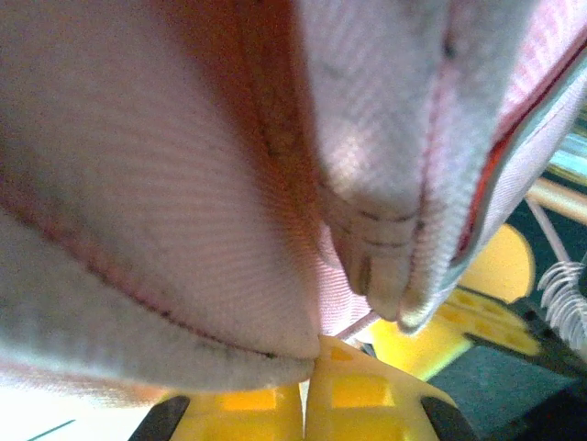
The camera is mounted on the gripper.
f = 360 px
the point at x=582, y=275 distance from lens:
65 cm
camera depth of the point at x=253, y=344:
7 cm
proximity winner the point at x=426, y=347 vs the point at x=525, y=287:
the point at x=426, y=347
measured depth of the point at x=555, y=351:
13 cm
